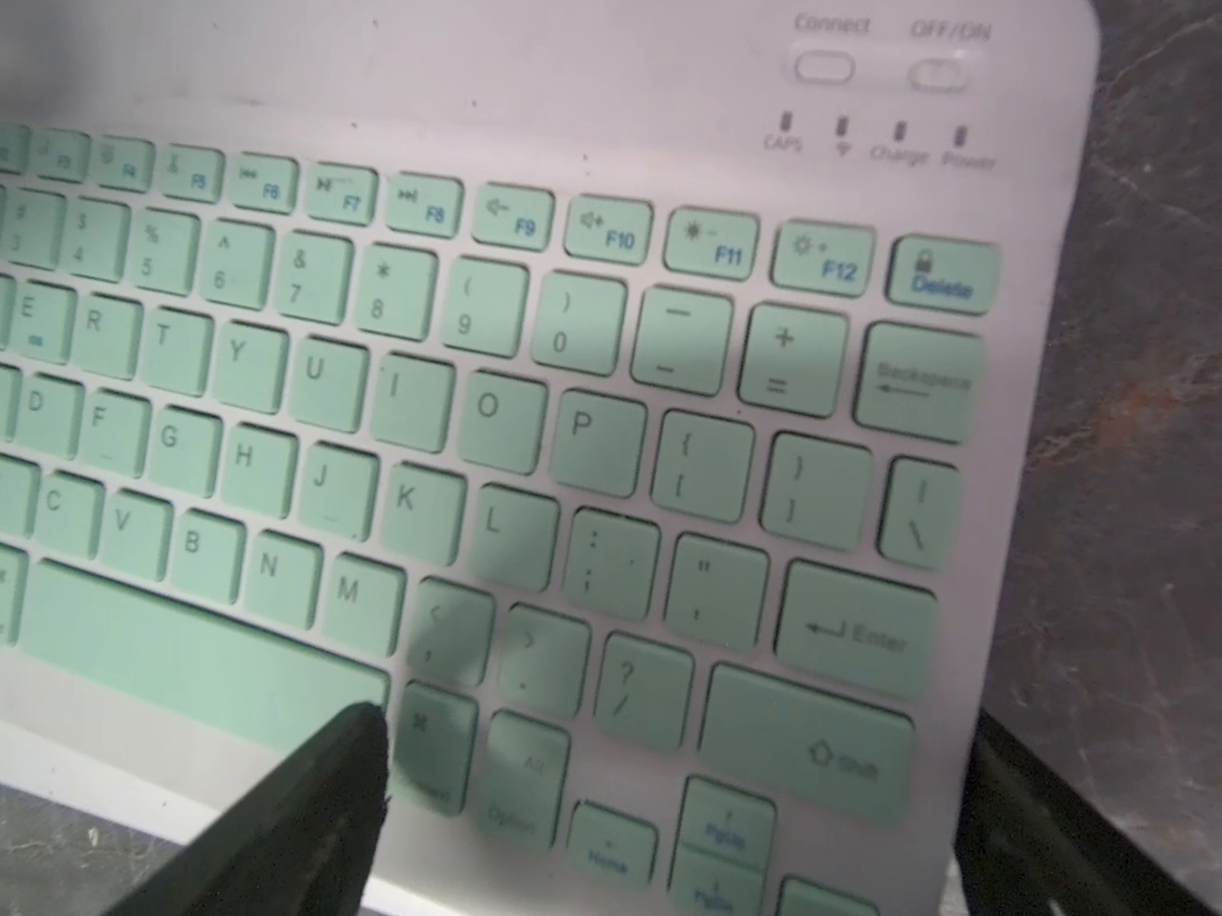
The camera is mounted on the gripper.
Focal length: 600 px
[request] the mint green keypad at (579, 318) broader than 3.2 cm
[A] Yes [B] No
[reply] B
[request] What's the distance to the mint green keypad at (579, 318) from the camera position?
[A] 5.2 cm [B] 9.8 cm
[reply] B
